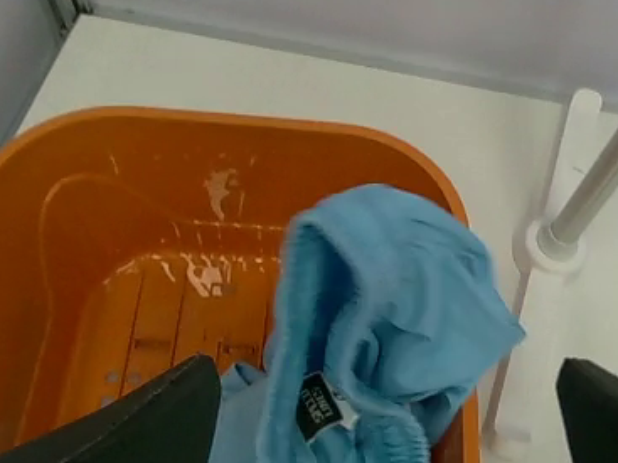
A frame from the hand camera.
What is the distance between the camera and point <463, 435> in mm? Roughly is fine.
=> 305 mm from the camera.
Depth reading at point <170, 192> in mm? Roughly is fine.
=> Roughly 472 mm from the viewpoint.
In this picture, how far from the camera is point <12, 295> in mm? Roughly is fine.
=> 416 mm, roughly.
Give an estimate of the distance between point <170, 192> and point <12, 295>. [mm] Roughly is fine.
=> Somewhere around 119 mm.
